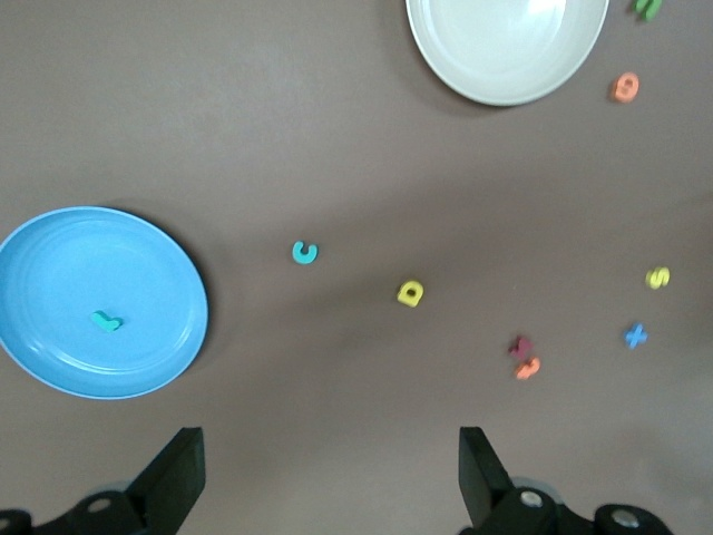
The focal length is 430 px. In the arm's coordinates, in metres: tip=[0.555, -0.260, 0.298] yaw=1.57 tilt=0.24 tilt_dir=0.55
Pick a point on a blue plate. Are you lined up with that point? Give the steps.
Blue plate: at (105, 303)
Going straight down, the gripper lands at: (312, 249)
Gap right in the image ~ -0.210 m
Gap up in the image ~ -0.043 m
Image right, in the arm's axes = (cos(yaw), sin(yaw)) = (cos(1.57), sin(1.57)) = (0.001, 1.000)
Image up, in the arm's axes = (-sin(yaw), cos(yaw)) = (-1.000, 0.001)
Move = gap right * image right + gap up * image up = -0.210 * (0.001, 1.000) + (-0.043) * (-1.000, 0.001) = (0.043, -0.210) m
New position = tip + move = (0.555, -0.260) + (0.043, -0.210) = (0.598, -0.470) m
Length of the move = sqrt(0.043**2 + (-0.210)**2) = 0.214 m
Lined up (within 0.02 m)? 0.214 >= 0.02, so no
